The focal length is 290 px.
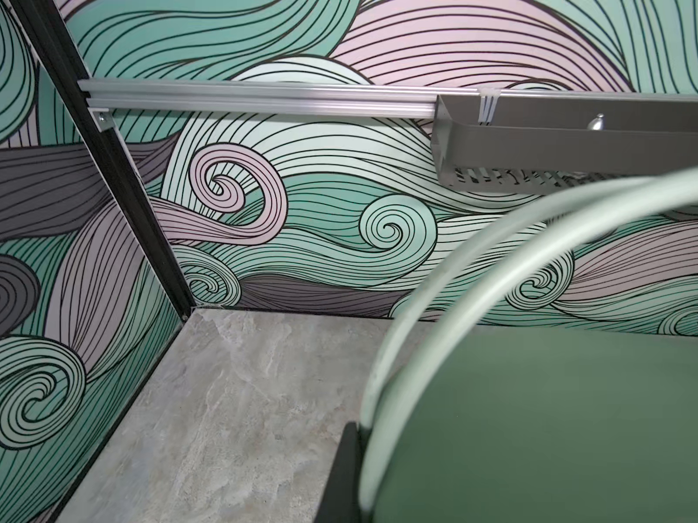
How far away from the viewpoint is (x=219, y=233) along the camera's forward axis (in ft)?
1.874

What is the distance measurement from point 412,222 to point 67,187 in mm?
515

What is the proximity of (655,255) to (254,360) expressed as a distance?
0.732 metres

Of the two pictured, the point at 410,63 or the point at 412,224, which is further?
the point at 412,224

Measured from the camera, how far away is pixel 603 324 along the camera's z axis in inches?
22.70

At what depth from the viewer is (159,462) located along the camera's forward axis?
0.424 meters

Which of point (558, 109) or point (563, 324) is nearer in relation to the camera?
point (558, 109)

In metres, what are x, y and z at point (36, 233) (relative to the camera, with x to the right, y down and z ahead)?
(-0.406, -0.034, 0.404)

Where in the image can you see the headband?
[472,253]

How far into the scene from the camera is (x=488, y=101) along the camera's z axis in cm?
35.3

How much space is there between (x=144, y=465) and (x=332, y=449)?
264mm

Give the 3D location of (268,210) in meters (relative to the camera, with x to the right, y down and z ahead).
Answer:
(-0.141, -0.083, 0.531)

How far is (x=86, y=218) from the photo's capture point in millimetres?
467

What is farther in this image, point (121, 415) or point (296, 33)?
point (121, 415)

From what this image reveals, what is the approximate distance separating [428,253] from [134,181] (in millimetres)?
517

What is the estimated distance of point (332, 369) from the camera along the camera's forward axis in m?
0.525

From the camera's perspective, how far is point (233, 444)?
0.438 metres

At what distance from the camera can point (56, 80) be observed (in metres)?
0.412
